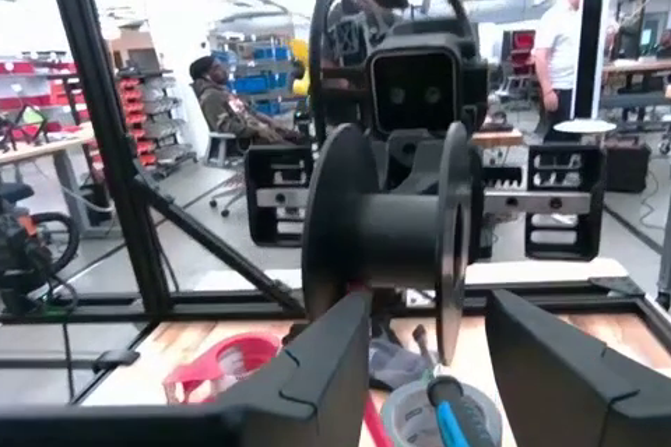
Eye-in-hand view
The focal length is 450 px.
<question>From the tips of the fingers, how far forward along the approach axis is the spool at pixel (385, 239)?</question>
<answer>around 0.9 inches</answer>
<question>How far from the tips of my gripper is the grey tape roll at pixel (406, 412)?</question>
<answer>around 12.6 inches</answer>
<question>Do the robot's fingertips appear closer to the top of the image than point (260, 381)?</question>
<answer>yes</answer>
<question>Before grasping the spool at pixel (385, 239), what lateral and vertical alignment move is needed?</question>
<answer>left by 0.4 inches; up by 0.4 inches</answer>
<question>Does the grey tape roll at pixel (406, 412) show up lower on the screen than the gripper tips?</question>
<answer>yes</answer>
